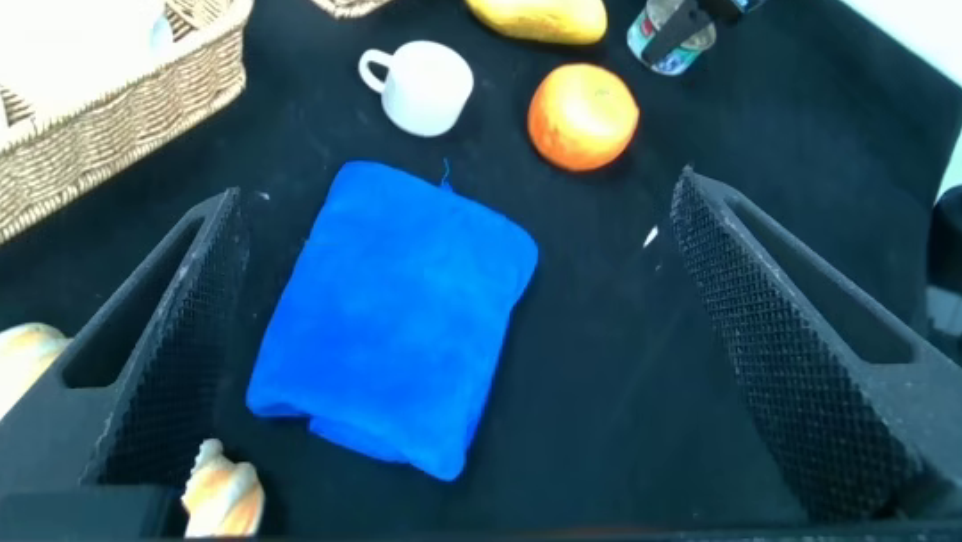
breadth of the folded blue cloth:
11.7 cm.
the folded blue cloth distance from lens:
28.9 cm.
